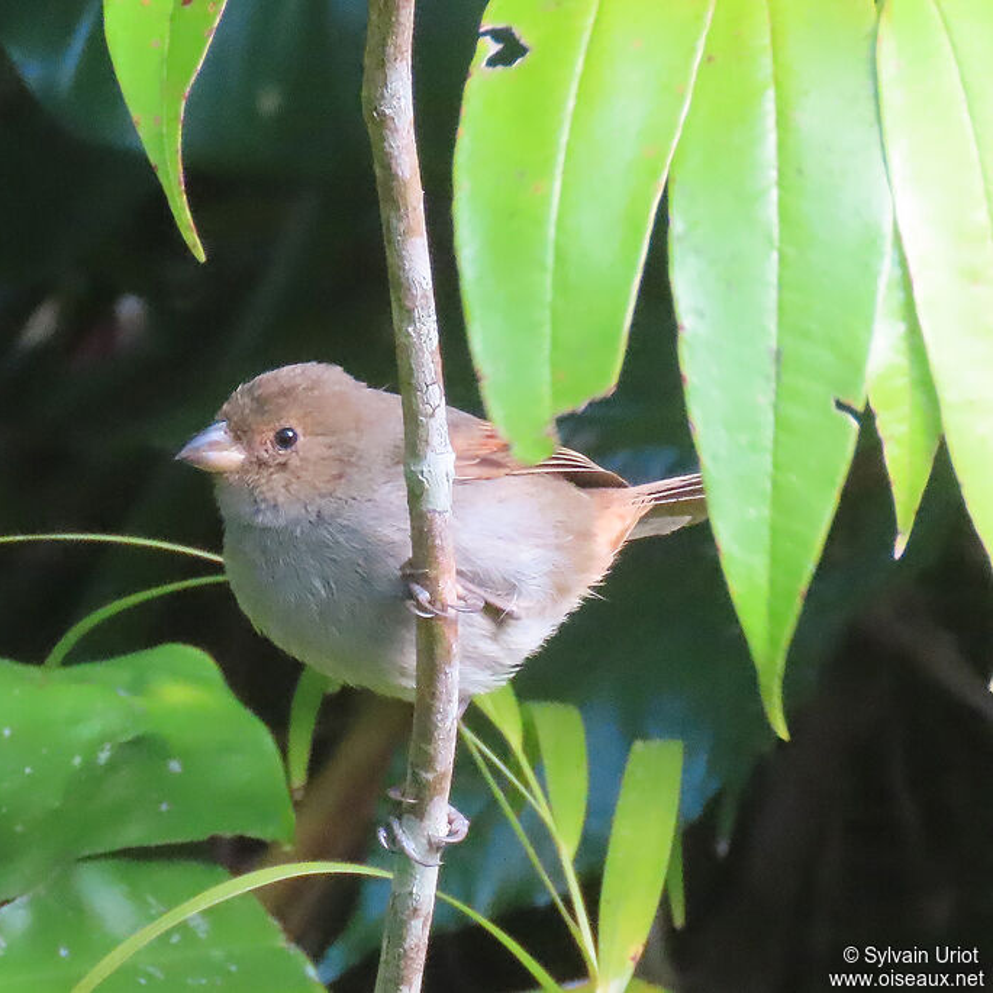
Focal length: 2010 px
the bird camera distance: 357 mm
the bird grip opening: 54 mm
